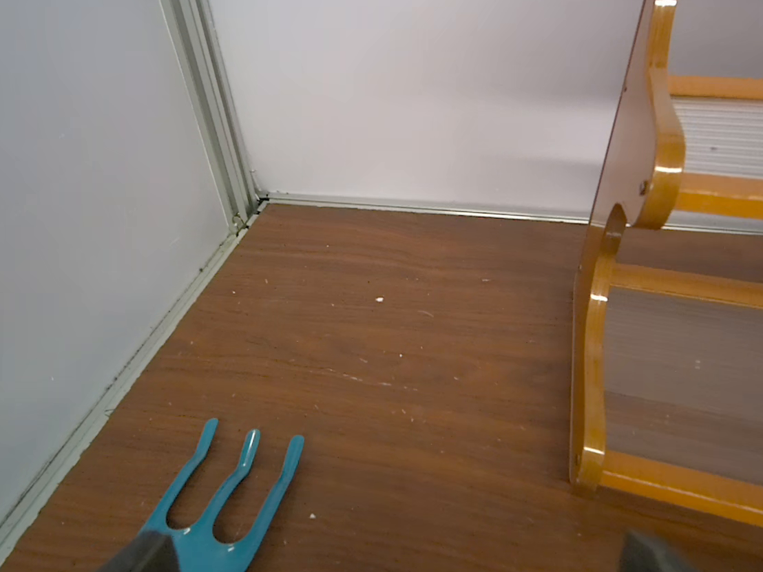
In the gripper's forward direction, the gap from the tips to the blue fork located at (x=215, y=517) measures 11.0cm.
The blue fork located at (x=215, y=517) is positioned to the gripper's left.
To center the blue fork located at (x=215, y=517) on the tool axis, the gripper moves 9.7cm left and 13.8cm down.
